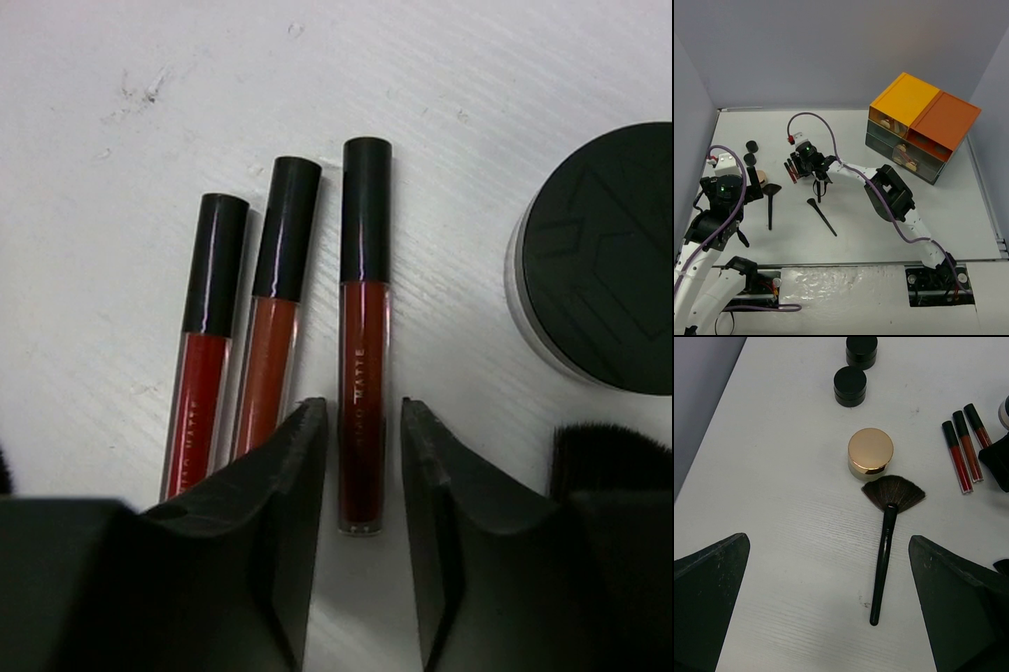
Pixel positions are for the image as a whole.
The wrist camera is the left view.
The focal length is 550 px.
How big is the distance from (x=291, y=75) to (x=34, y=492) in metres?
0.142

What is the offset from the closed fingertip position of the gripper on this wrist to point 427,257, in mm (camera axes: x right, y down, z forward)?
(18, -41, 2)

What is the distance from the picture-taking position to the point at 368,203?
0.471 ft

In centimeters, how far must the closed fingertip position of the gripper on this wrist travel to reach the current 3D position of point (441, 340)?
2.9

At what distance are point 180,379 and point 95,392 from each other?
3.0cm

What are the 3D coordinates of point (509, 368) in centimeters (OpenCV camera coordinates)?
(4.7, 0.9, 14.7)

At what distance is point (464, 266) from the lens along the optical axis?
0.149m

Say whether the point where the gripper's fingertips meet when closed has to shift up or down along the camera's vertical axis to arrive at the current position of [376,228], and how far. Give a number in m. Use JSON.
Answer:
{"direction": "up", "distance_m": 0.048}

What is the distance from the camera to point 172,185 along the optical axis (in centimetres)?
16.1

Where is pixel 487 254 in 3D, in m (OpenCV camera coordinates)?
(0.042, -0.022, 0.149)

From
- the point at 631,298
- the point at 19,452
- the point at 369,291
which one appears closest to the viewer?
the point at 631,298

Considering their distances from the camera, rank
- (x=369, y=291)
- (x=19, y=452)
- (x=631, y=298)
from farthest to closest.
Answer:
(x=19, y=452) → (x=369, y=291) → (x=631, y=298)

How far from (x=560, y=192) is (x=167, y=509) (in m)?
0.103

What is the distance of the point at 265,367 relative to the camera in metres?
0.146

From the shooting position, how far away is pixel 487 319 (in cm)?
14.8

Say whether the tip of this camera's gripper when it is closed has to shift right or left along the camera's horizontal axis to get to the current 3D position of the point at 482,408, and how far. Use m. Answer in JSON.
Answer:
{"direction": "right", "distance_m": 0.032}

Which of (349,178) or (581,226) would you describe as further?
(349,178)

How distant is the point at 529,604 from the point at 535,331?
0.307 ft

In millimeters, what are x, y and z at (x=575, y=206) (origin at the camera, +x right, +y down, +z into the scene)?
(54, -29, 122)

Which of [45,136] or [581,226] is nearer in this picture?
[581,226]

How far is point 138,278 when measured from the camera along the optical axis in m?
0.162

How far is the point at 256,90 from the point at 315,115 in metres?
0.019

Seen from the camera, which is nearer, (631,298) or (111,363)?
(631,298)

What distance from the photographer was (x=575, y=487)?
5.42 inches

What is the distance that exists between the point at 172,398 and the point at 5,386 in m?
0.055

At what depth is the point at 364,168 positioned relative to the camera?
144 mm

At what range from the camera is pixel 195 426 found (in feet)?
0.487
